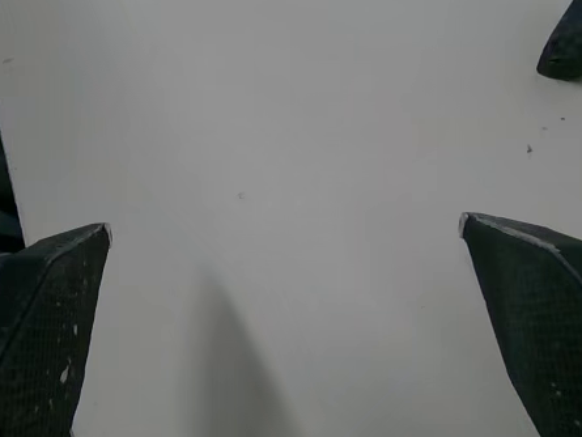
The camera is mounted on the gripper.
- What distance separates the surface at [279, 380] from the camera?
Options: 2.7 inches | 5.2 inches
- 5.2 inches
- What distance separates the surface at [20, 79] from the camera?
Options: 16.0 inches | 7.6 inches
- 7.6 inches
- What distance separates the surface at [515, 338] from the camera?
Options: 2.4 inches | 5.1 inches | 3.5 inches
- 3.5 inches
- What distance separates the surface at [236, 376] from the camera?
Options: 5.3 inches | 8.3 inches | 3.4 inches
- 5.3 inches
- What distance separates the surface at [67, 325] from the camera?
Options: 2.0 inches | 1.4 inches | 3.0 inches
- 3.0 inches
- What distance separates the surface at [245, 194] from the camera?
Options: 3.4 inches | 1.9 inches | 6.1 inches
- 6.1 inches
